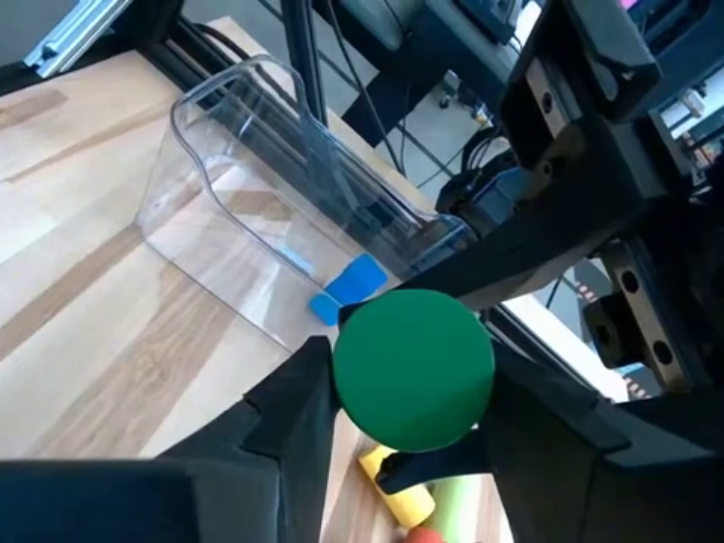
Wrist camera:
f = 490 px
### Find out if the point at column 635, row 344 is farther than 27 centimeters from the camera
no

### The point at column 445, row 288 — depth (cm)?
12.4 centimeters

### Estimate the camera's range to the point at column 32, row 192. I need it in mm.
326 millimeters

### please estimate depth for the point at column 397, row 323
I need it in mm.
95 millimeters

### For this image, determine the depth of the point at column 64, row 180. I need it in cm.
34.5 centimeters

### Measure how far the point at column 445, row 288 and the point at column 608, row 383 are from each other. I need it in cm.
67.1 centimeters

